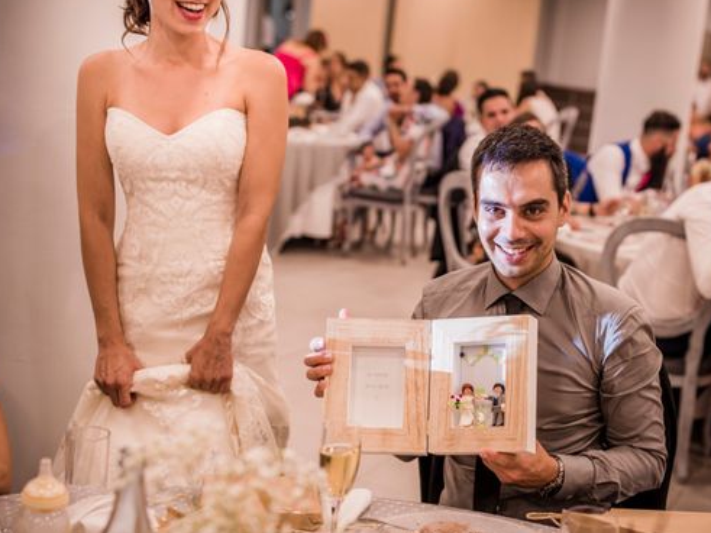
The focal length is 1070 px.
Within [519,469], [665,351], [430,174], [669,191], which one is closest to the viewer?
[519,469]

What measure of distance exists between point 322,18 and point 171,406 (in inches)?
622

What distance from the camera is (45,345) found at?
122 inches

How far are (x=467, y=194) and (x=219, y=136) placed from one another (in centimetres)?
272

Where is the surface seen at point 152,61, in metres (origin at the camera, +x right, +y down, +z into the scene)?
(-0.48, -0.48, 2.54)

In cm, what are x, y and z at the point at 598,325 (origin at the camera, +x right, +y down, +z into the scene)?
(50, 12, 219)

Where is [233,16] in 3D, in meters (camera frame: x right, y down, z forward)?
(-0.38, -0.79, 3.37)

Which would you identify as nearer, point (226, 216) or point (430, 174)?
point (226, 216)

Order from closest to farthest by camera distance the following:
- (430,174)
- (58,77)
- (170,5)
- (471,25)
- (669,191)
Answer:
(170,5), (58,77), (669,191), (430,174), (471,25)

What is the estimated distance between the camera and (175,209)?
254 cm

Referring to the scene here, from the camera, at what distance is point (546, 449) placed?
7.27 feet

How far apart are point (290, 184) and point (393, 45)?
1006 cm

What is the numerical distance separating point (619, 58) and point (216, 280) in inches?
247

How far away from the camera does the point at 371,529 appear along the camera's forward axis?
1.77m

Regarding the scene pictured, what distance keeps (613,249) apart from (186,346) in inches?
87.8

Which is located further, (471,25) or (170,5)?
(471,25)

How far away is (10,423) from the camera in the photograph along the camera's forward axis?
3.15m

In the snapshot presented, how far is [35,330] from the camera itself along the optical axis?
3097mm

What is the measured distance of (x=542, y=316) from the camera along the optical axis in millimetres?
2217

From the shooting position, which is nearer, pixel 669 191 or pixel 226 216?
pixel 226 216

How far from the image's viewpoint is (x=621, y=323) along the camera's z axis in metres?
2.17

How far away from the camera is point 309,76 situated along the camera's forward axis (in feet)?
42.3

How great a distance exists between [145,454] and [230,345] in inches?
52.6
